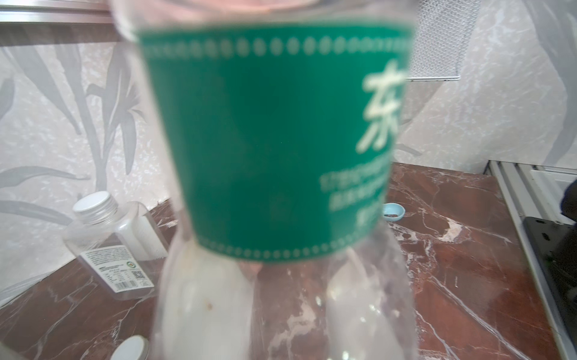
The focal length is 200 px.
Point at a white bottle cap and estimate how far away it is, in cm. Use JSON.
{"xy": [133, 349], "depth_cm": 25.3}
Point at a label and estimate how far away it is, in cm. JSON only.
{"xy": [113, 263], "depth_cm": 27.9}
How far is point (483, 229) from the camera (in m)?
0.351
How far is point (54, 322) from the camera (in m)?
0.304
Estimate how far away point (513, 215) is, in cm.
36.8
